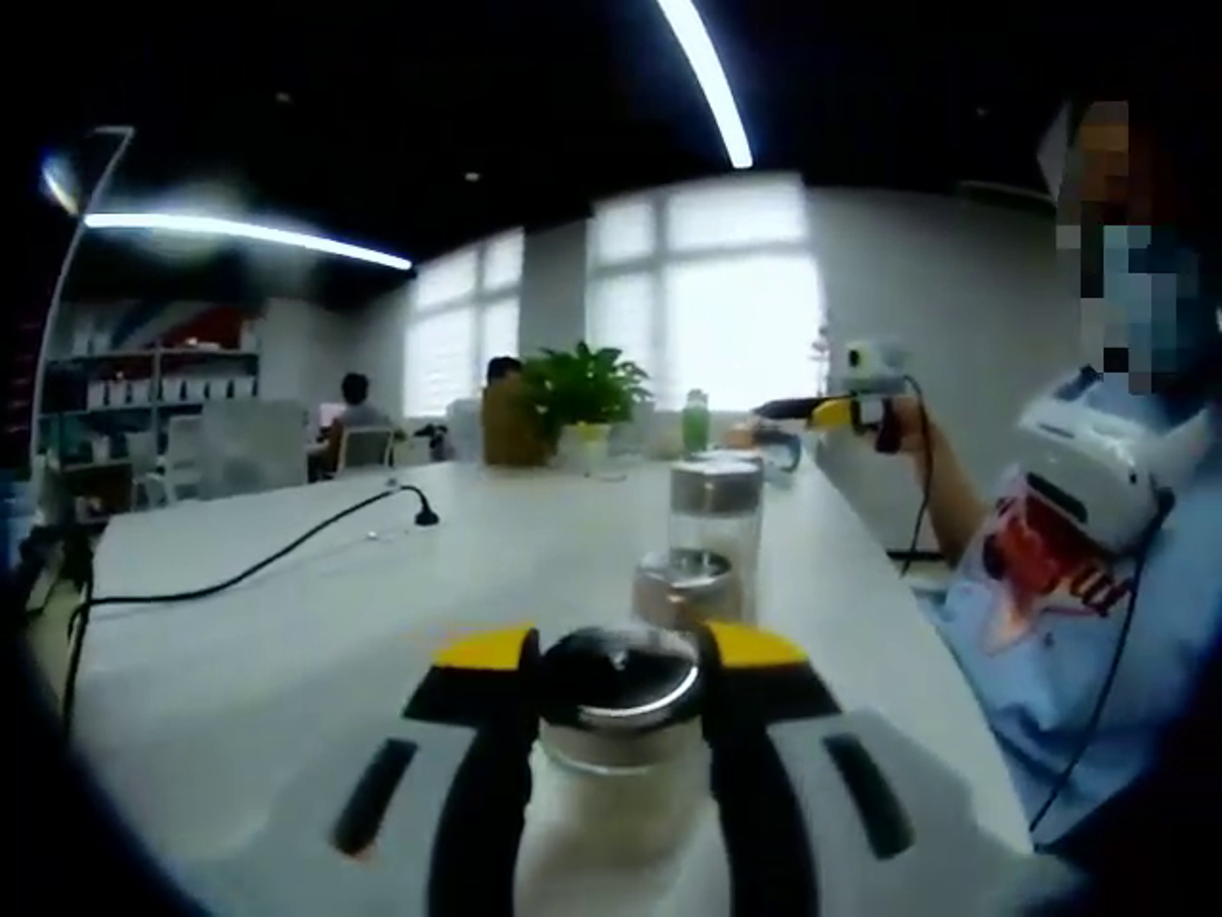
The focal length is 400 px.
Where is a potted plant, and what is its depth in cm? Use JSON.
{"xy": [583, 390], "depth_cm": 107.9}
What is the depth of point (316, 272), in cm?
360.9
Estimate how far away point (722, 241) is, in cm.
251.7
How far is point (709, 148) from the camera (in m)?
2.32
